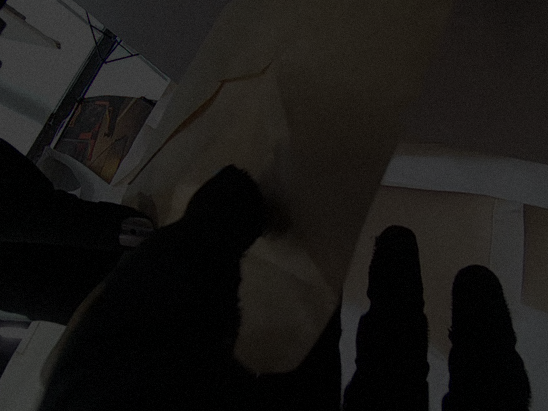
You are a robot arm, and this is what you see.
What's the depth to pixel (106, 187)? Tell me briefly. Its depth is about 2267 millimetres.
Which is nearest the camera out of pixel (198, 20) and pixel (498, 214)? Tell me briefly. Going with pixel (498, 214).
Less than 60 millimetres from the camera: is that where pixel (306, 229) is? no
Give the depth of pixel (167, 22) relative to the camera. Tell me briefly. About 677 millimetres from the camera.
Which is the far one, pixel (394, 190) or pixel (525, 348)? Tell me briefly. The farther one is pixel (394, 190).
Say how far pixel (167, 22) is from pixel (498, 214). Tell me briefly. About 638 millimetres apart.
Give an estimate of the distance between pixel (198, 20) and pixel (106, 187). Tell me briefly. 1899 millimetres
